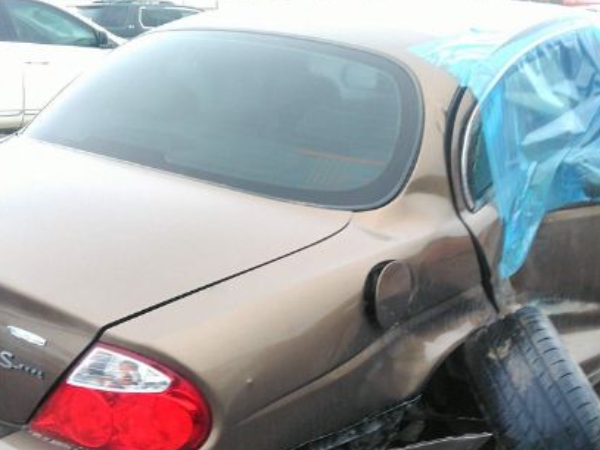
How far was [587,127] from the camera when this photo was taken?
3229 mm

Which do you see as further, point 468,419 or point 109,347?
point 468,419

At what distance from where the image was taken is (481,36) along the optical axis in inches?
119

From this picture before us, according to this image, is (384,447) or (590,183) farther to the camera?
(590,183)

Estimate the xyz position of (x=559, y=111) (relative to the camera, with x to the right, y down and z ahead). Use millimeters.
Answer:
(842, -368, 3139)

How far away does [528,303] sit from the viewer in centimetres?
284

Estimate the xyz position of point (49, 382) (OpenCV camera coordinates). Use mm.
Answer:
(-523, 329, 1974)

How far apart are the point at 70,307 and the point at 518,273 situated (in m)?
1.38

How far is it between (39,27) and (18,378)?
696 centimetres

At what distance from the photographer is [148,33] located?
11.4ft

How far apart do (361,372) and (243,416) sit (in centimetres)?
36

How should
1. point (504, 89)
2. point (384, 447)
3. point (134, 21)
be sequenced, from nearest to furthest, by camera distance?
point (384, 447) < point (504, 89) < point (134, 21)

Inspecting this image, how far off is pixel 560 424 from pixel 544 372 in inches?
5.3

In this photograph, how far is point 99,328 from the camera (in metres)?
1.94

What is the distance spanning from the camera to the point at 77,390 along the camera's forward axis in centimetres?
195

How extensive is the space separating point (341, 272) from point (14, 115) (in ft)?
21.7

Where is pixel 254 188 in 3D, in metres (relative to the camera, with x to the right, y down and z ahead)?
(-0.12, -0.10, 2.53)

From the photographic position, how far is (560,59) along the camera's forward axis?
10.6 ft

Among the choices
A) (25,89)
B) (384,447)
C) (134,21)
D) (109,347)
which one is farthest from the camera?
(134,21)

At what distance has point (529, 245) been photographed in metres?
2.83

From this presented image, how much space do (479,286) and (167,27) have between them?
1561 millimetres

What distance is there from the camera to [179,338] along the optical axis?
1.92 metres

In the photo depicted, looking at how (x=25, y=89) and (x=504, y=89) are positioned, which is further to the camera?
(x=25, y=89)
